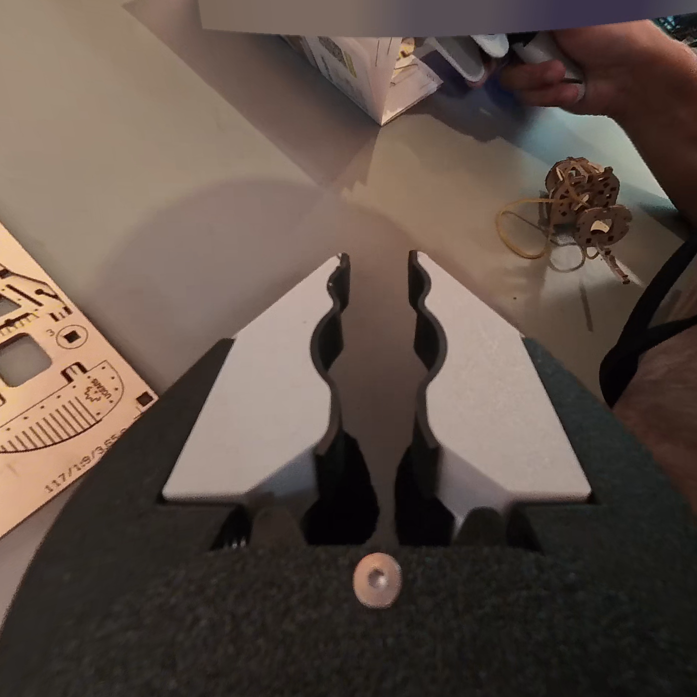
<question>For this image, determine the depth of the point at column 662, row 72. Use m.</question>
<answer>0.251 meters</answer>
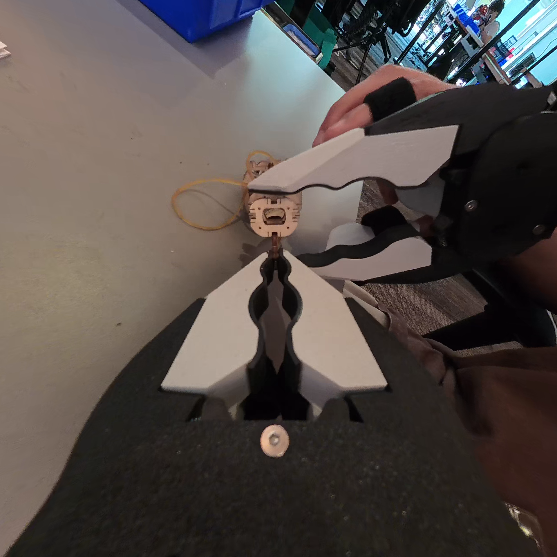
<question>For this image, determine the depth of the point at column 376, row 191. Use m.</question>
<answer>1.730 meters</answer>
